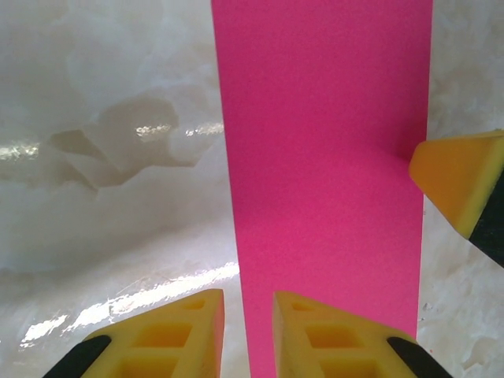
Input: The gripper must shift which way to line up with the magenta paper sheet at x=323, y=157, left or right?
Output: Right.
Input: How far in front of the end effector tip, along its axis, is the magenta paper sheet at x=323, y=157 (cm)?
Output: Roughly 6.6 centimetres.
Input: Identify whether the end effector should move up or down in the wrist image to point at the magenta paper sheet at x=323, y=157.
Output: Up.
